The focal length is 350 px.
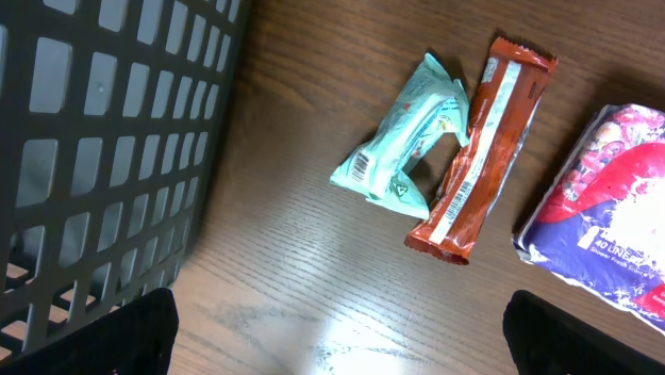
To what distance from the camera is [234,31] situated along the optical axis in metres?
0.26

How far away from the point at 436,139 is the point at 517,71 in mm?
73

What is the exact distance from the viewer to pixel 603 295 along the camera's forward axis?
23.1cm

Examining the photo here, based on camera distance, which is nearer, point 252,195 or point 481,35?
point 481,35

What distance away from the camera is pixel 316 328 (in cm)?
32.7

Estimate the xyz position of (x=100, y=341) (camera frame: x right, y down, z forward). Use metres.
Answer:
(-0.047, 0.031, 0.070)

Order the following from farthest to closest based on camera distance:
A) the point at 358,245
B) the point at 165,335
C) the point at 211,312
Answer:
the point at 211,312, the point at 358,245, the point at 165,335

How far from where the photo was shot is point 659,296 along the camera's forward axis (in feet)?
0.70

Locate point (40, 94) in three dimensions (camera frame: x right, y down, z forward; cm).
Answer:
(-27.3, -8.7, 32.5)

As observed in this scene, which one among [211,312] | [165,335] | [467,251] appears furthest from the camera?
[211,312]

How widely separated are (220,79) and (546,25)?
25.2 cm

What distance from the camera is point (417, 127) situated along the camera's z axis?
0.24 m

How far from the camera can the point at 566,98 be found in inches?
10.35

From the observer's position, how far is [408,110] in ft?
0.80

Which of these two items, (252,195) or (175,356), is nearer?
(252,195)

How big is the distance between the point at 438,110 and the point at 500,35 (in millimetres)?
90

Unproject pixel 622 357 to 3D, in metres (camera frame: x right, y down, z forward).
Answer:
(0.051, 0.030, 0.059)

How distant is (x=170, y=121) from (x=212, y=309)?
0.691 ft

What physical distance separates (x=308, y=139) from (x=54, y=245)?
0.20 metres

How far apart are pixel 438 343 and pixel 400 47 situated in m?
0.26

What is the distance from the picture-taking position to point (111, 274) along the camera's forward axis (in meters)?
0.19

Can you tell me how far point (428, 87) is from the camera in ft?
0.80
